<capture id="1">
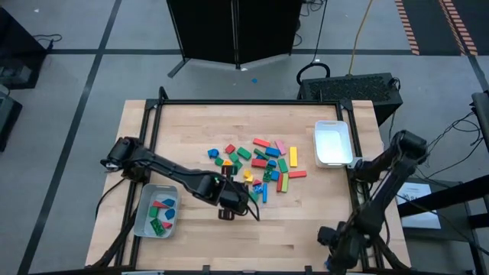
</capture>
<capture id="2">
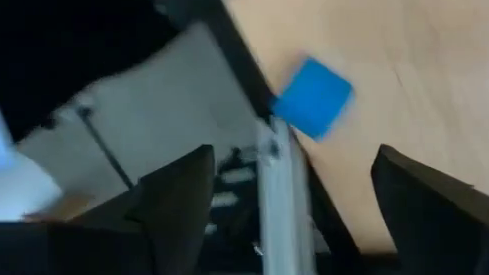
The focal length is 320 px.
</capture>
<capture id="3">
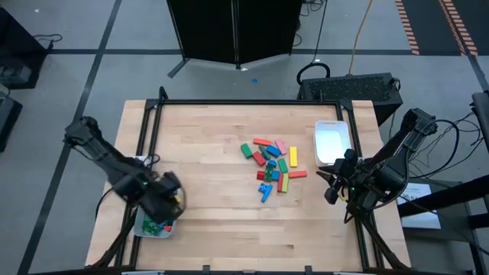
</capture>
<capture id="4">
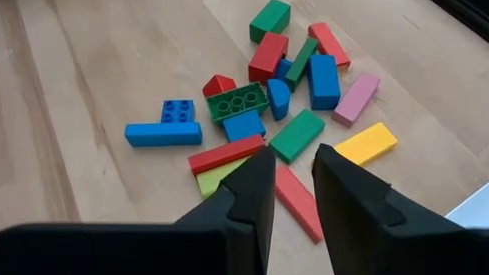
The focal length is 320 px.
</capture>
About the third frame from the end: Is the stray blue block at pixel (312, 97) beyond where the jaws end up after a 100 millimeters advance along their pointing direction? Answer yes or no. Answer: no
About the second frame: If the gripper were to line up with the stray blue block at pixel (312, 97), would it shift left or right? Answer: right
